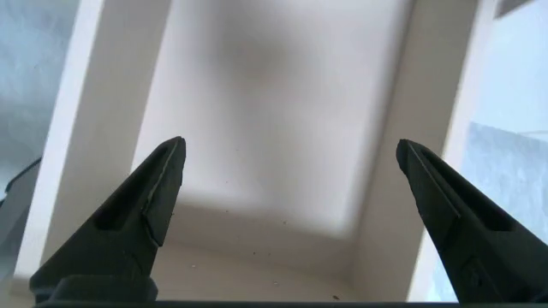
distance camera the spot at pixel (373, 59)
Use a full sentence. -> Along the camera's viewing axis, the spot at pixel (373, 59) is 0.388m out.
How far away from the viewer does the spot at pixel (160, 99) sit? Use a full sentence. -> The spot at pixel (160, 99) lies at roughly 0.377m from the camera.
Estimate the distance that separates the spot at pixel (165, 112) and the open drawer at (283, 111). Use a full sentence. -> The Euclidean distance from the spot at pixel (165, 112) to the open drawer at (283, 111) measures 0.160m.
